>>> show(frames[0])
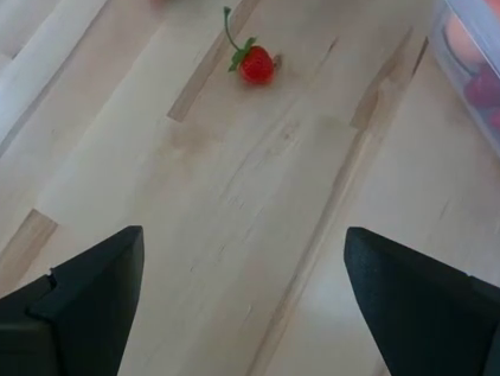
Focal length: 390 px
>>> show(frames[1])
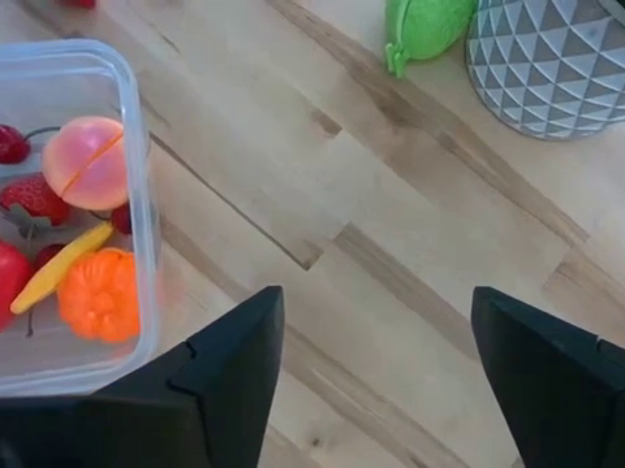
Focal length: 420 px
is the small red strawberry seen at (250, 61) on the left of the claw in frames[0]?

nope

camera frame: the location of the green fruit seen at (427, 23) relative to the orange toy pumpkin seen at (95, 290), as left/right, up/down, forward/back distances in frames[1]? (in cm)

right 18.3 cm, up 16.0 cm and forward 3.9 cm

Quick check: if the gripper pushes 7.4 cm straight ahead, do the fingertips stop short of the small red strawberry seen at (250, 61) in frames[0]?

yep

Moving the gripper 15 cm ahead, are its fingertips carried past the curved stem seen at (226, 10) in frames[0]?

nope

